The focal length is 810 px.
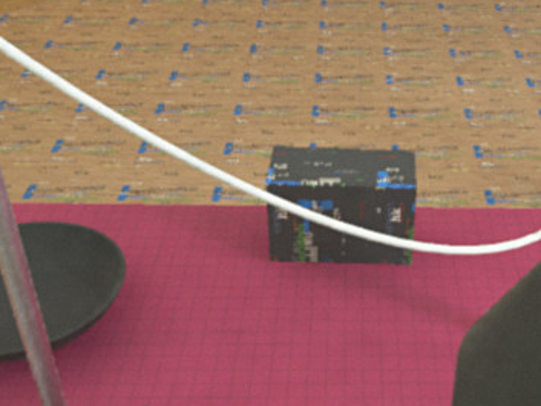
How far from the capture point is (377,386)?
58.1 centimetres

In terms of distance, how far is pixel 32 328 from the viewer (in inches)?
16.86

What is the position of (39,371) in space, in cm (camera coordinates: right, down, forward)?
(-12.0, 8.9, 44.4)

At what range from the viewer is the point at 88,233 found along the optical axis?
0.698 metres

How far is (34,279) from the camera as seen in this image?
2.297 feet

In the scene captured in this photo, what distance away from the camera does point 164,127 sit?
2.693 m

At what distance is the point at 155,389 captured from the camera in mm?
594

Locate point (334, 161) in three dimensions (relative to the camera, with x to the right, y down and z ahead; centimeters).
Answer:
(5.6, -3.5, 69.1)

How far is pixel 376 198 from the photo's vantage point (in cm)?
66.3

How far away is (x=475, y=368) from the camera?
0.263 metres

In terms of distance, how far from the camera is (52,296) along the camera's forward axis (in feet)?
2.239
